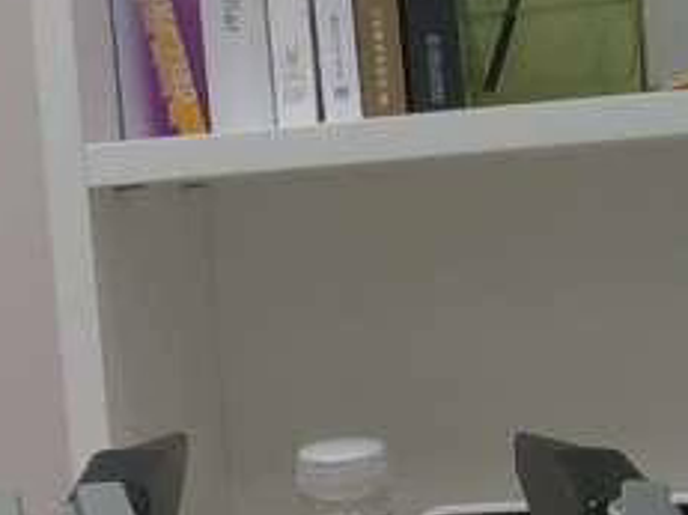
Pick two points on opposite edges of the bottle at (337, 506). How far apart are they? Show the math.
Real size ≈ 3.6 cm
Opposite edges: (303, 509), (387, 504)
Apparent size = √((387 − 303)² + (509 − 504)²) = 84 px
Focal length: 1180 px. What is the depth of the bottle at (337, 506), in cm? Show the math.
Distance = focal length × real size ÷ apparent size = 1180 × 3.6 ÷ 84 = 50.6 cm
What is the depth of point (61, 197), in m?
0.498
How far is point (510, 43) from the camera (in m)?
0.585
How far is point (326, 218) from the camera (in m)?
0.725
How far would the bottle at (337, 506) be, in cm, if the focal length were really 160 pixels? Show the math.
Distance = focal length × real size ÷ apparent size = 160 × 3.6 ÷ 84 = 6.9 cm
